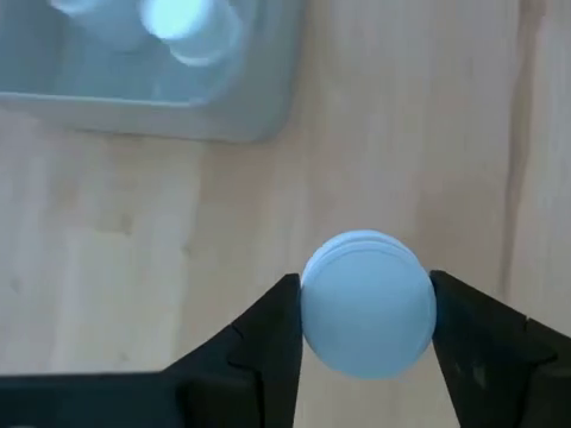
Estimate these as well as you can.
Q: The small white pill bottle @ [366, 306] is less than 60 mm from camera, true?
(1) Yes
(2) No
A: 2
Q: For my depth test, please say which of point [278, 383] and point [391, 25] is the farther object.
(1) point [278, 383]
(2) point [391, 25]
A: 2
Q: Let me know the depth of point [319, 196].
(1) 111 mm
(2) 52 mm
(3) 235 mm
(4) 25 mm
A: 3
